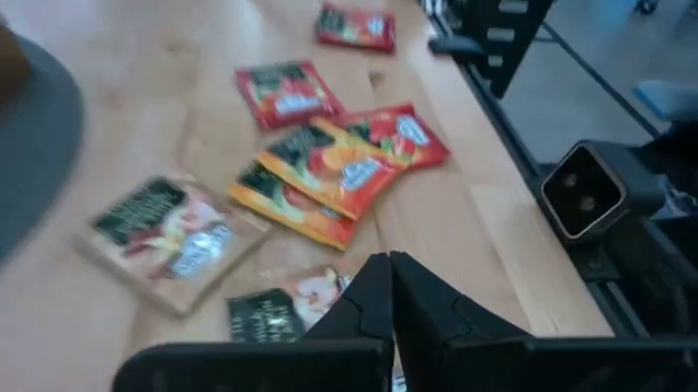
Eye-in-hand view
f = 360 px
Is pixel (273, 260) more remote from the camera than pixel (284, 37)?
Answer:
Nope.
Report the depth value at pixel (9, 196).
Answer:
By my estimate, pixel (9, 196) is 18.7 centimeters from the camera.
Estimate depth: pixel (248, 292).
Answer:
Seen from the camera, pixel (248, 292) lies at a depth of 16.6 centimeters.
Is pixel (667, 277) nearer than 8 centimeters to the camera or not?
Answer:
Nope.
Distance of pixel (349, 50) from the lens?
Answer:
In camera coordinates, pixel (349, 50) has a depth of 33.1 centimeters.
30 centimeters — is pixel (670, 313) closer than that to the camera?
Answer:
Yep.
